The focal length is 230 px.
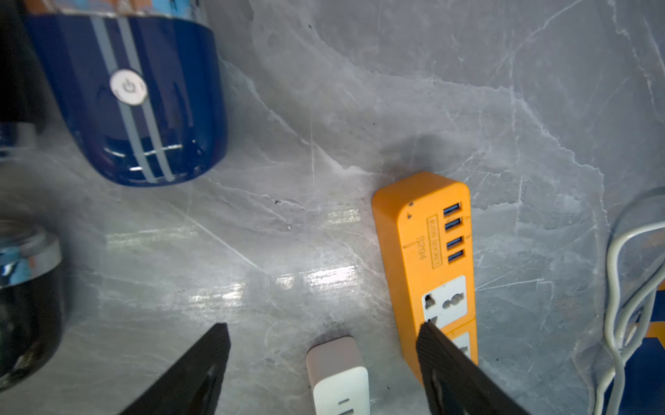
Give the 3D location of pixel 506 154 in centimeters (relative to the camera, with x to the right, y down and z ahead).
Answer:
(13.8, -3.5, 17.6)

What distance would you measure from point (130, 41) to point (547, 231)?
0.313m

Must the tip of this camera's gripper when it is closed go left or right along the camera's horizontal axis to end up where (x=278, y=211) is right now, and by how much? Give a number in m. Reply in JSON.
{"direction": "left", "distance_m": 0.028}

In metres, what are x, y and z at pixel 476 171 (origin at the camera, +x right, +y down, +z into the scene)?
(0.112, -0.023, 0.172)

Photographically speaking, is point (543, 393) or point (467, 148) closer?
point (467, 148)

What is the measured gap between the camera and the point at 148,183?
9.5 cm

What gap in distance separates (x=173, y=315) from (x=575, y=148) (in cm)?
32.3

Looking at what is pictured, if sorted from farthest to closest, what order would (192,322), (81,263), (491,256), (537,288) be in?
(537,288) > (491,256) > (192,322) > (81,263)

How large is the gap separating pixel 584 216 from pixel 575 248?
3.3cm

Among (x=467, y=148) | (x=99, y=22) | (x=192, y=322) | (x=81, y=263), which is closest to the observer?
(x=99, y=22)

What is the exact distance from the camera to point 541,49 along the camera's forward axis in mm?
159

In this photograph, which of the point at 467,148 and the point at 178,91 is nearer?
the point at 178,91

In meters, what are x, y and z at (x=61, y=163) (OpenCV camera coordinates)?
(-0.121, -0.017, 0.106)

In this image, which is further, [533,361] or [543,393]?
[543,393]

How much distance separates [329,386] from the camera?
15.7cm

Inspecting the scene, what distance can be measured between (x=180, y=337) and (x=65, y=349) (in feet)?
0.185

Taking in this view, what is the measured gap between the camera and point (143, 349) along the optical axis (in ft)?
0.462

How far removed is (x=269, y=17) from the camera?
11.2 centimetres

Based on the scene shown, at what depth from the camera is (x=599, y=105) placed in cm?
18.8

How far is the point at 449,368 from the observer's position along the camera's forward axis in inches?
3.06

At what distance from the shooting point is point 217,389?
0.084 metres

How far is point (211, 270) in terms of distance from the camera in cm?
13.9

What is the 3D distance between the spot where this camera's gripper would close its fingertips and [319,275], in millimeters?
65

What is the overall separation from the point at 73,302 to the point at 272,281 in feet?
0.339

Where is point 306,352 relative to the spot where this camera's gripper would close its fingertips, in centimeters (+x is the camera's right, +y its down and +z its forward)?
(-1.4, 5.5, 8.1)

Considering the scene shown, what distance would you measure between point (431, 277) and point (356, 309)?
2.43 inches

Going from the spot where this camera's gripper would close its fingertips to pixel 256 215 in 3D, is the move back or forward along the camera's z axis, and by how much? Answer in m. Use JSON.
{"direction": "forward", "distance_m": 0.042}
